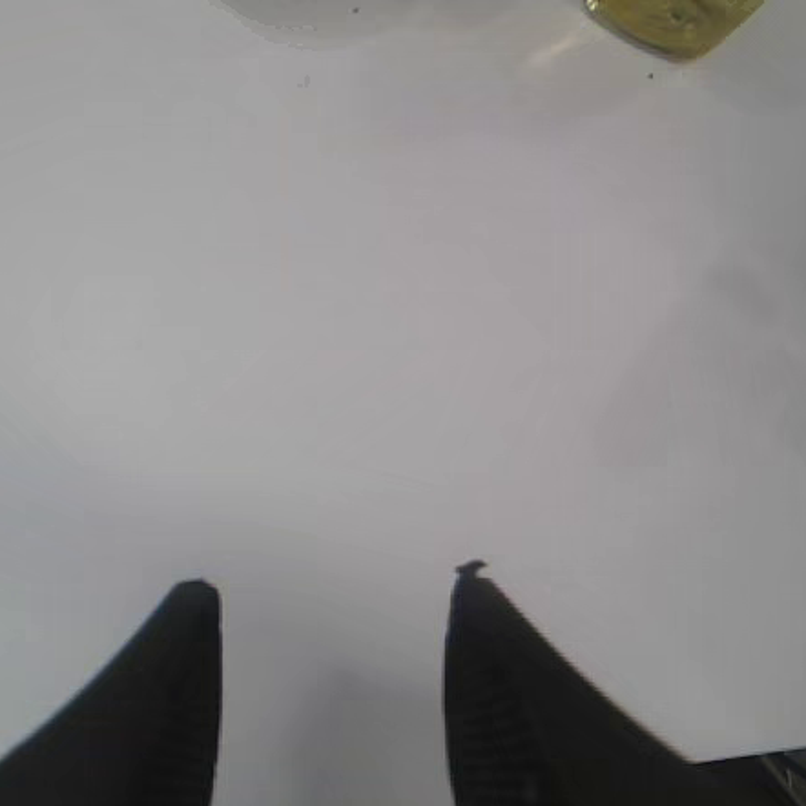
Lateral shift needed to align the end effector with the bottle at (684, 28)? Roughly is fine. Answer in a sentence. Lining my fingers up with the bottle at (684, 28) takes a sideways move of 13 centimetres to the right.
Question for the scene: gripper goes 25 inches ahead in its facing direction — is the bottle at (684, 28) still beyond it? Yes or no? no
